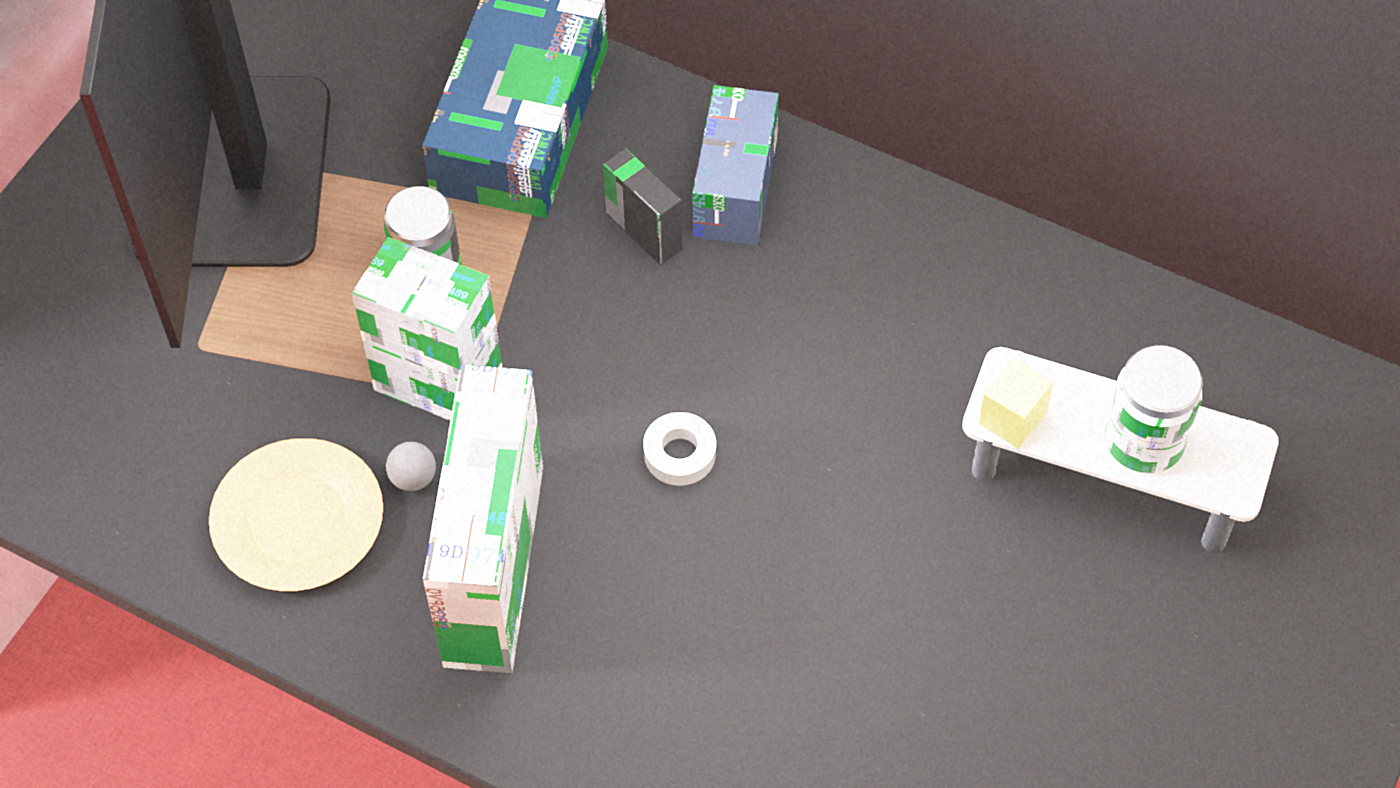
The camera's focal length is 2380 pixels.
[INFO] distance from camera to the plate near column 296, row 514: 2.07 m
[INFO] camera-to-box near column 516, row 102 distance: 2.21 m
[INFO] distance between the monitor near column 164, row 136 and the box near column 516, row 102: 0.37 m
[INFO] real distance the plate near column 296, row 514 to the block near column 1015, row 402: 0.63 m
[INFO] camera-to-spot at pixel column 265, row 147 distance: 2.26 m
